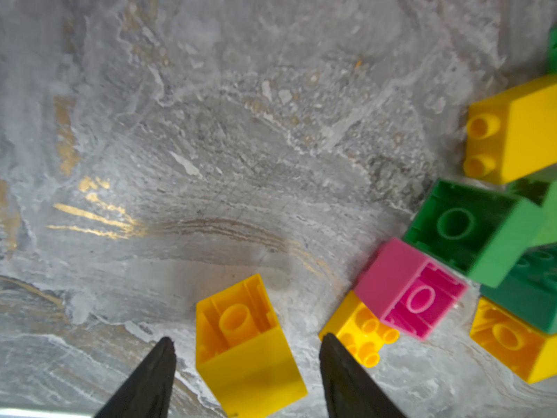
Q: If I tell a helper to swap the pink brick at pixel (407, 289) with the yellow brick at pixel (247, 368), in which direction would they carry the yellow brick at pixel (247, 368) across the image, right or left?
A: Right
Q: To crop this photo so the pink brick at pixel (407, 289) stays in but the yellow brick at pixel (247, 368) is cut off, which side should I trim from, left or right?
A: Left
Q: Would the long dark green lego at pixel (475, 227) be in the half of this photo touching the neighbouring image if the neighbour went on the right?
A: Yes
